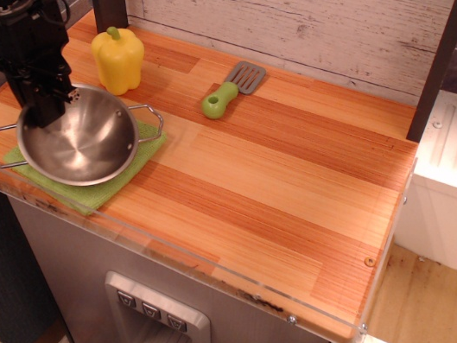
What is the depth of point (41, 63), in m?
0.401
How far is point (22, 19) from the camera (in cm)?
38.8
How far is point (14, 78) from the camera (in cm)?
42.4
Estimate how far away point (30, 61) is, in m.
0.405
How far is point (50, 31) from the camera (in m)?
0.412
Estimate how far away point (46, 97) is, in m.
0.424
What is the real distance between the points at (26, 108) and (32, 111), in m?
0.007
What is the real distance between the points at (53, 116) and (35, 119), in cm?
1.9
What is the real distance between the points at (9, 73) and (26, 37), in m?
0.043
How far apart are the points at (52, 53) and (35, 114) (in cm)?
5.6
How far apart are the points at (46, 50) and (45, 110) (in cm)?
5.2
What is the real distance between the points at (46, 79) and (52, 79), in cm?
0.5
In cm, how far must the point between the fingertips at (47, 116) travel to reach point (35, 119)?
1.0
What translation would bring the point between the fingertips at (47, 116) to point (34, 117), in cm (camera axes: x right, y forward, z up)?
-1.0, -0.3, -0.2
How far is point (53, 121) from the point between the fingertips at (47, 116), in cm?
1.1
